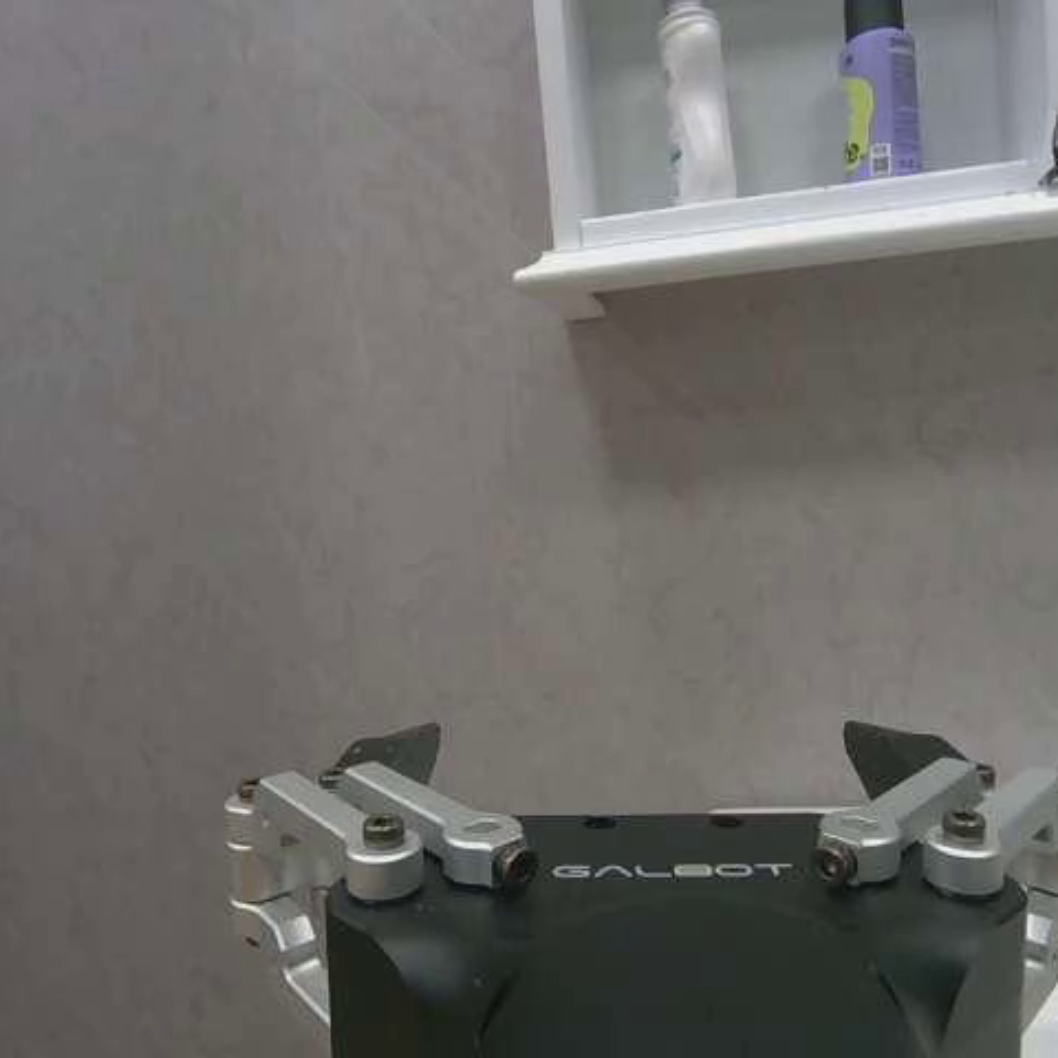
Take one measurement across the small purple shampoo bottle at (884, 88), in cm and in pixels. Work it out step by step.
Real span: about 4.2 cm
Edge pixels: (846, 91), (918, 87)
Span in the image = sqrt((918 - 846)^2 + (91 - 87)^2) = 72 px
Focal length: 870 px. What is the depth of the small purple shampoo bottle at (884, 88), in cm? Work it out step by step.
Depth = focal length * real span / span in the image = 870 * 4.2 / 72 = 50.8 cm
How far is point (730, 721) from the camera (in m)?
0.634
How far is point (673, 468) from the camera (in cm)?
62.2
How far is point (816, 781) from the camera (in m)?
0.627
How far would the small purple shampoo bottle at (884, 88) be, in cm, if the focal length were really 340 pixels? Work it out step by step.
Depth = focal length * real span / span in the image = 340 * 4.2 / 72 = 19.8 cm
